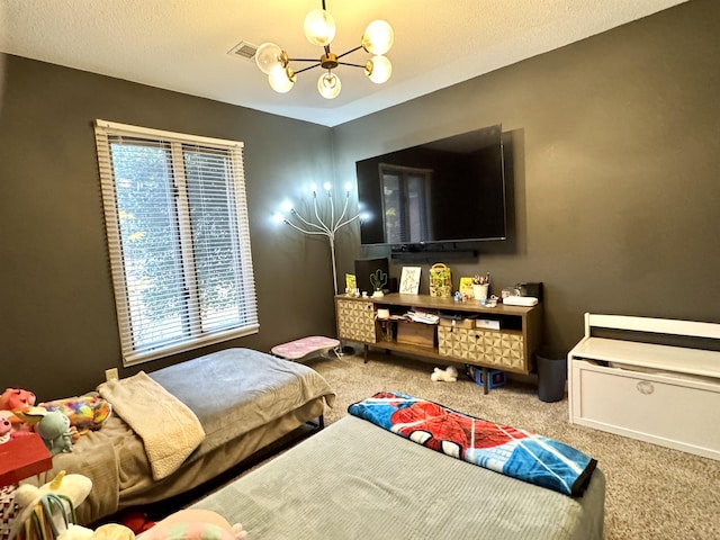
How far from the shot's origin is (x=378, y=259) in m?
3.81

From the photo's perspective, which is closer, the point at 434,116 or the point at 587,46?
the point at 587,46

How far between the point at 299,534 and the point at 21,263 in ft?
8.13

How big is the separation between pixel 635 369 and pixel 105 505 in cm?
276

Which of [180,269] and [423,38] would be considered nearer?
[423,38]

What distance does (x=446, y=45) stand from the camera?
253 cm

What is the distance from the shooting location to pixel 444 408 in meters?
1.80

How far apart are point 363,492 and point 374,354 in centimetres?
273

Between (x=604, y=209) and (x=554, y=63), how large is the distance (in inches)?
44.8

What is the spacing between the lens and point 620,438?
219 cm

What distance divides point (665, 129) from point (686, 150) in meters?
0.18

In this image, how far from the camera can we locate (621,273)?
2.57 m

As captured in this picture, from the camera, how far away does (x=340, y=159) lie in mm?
4219

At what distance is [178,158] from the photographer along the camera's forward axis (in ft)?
9.99

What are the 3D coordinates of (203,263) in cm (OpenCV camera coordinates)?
(-136, -5, 323)

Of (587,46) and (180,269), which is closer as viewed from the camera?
(587,46)

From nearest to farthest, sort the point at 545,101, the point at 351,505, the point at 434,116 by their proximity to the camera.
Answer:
the point at 351,505, the point at 545,101, the point at 434,116

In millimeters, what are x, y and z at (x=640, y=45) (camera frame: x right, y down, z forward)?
(1802, -1441, 2389)

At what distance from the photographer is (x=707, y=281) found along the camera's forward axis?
89.9 inches

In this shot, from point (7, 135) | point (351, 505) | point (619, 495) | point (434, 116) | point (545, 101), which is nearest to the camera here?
point (351, 505)

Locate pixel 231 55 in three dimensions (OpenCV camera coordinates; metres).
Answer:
(-0.87, -1.44, 2.51)

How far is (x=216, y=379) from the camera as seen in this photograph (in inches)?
90.9

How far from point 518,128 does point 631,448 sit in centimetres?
230
